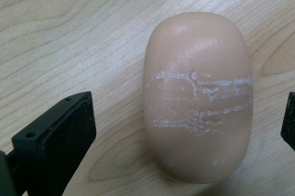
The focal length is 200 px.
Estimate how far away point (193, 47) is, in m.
0.10
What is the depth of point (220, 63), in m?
0.10
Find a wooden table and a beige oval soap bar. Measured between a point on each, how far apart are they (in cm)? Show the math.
Wooden table: pixel (42, 41), depth ≈ 12.1 cm
Beige oval soap bar: pixel (198, 96), depth ≈ 9.6 cm
Difference across the image ≈ 9.8 cm
Depth difference = 12.1 − 9.6 = 2.5 cm
Total distance = √(difference across the image² + depth difference²) = √(9.8² + 2.5²) = 10.1 cm
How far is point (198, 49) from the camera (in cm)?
9.6
